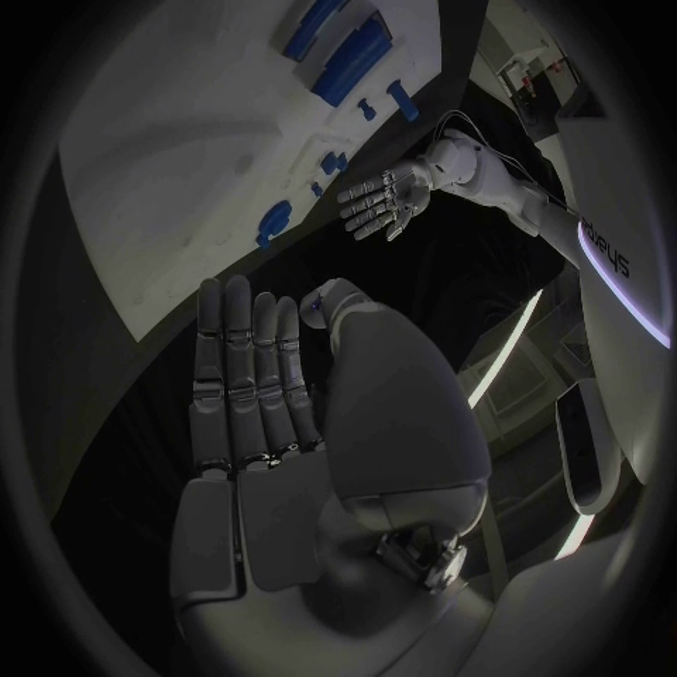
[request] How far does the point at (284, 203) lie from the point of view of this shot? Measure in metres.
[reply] Roughly 0.252 m.
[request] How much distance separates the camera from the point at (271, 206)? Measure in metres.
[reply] Roughly 0.241 m.
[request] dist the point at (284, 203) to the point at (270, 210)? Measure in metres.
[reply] Roughly 0.023 m.
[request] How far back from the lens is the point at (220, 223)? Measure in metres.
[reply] Roughly 0.162 m.
